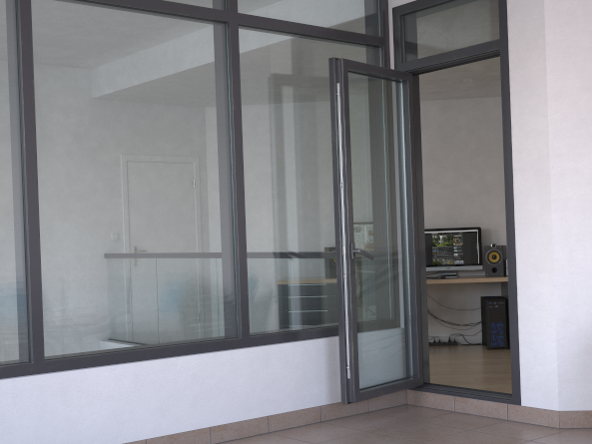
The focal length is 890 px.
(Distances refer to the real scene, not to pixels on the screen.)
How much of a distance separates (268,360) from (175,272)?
776 millimetres

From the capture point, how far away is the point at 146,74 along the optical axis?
185 inches

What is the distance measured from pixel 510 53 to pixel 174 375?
2.63m

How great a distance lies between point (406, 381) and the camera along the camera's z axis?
217 inches

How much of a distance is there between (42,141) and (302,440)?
2.10 m

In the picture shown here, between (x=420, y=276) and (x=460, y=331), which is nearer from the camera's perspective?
(x=420, y=276)

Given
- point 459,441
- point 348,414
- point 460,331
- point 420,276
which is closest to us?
point 459,441

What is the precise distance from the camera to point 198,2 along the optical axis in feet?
16.2

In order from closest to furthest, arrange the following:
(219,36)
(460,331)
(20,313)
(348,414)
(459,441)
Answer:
1. (20,313)
2. (459,441)
3. (219,36)
4. (348,414)
5. (460,331)

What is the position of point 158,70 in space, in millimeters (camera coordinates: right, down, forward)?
(-738, -811, 4754)

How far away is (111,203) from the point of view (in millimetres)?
4542

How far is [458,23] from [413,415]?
2415mm

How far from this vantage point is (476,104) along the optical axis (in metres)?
9.76

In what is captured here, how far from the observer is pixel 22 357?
4203mm

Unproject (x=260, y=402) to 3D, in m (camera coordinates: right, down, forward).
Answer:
(-0.20, 1.03, 5.02)

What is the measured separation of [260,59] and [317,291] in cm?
144

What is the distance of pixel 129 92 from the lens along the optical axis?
4.64 m

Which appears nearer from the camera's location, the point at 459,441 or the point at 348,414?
the point at 459,441

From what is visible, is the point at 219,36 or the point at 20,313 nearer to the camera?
the point at 20,313

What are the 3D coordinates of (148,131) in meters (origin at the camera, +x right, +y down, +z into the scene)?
(-0.78, -0.48, 4.70)

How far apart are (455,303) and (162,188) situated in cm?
568

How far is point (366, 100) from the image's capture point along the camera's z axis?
5.40 metres

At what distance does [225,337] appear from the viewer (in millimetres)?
4958
